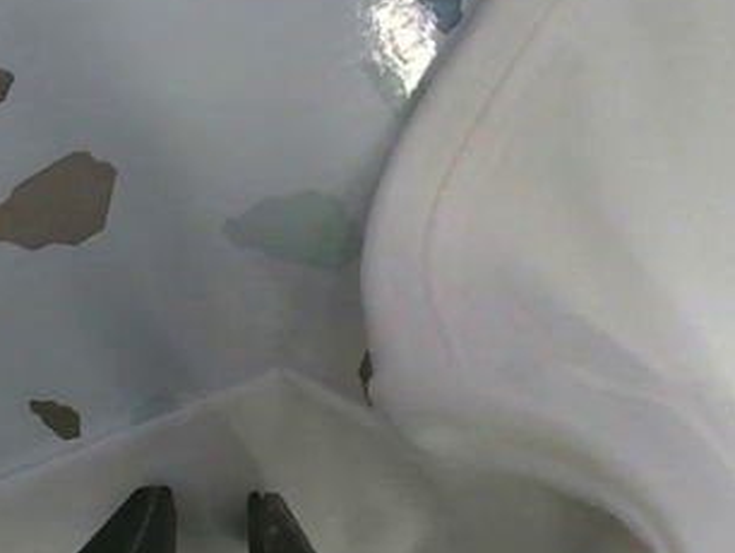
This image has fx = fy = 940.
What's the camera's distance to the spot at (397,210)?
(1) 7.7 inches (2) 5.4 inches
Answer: (2)
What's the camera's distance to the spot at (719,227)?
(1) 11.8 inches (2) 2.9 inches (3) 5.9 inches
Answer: (3)
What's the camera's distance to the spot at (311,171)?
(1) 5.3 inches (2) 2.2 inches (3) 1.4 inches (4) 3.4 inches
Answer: (1)
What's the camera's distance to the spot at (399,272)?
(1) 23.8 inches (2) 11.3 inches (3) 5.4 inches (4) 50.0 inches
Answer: (3)
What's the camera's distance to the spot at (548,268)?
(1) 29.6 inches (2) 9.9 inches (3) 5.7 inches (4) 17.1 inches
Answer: (3)
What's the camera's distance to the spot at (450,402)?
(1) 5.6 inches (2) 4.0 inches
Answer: (1)
